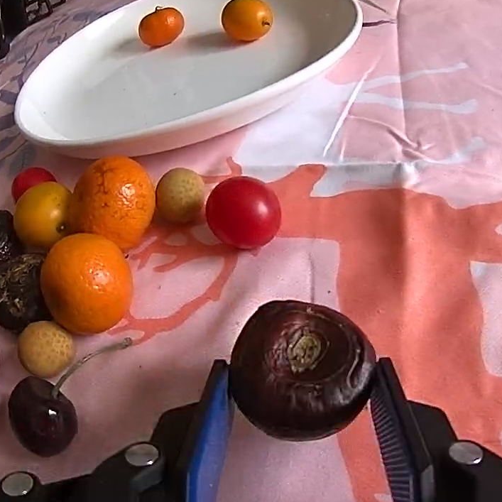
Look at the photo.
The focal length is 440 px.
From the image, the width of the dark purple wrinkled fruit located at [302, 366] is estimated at 4 cm.
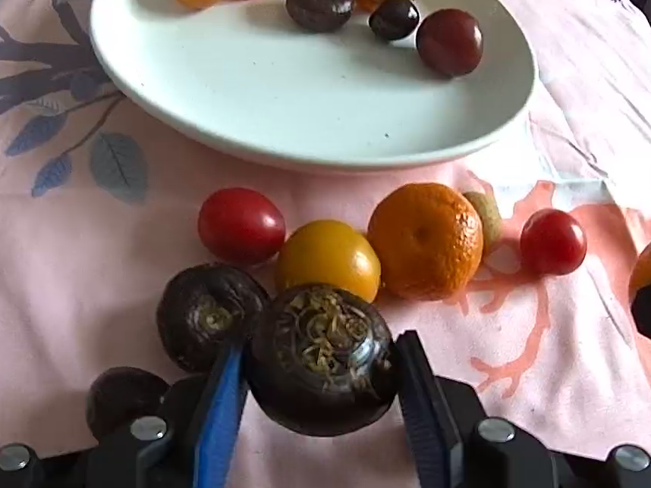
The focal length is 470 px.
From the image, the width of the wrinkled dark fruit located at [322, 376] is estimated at 4 cm.
